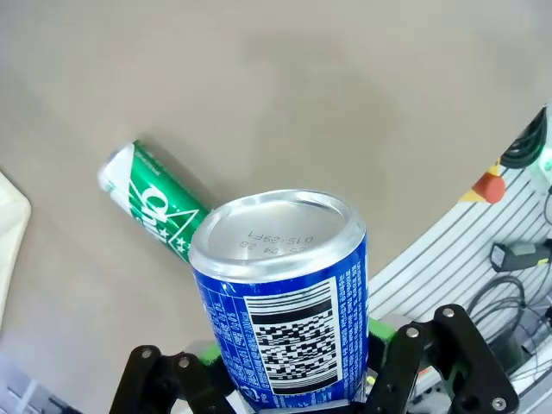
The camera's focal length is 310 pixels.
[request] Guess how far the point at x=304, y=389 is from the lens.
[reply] 3.5 in from the camera.
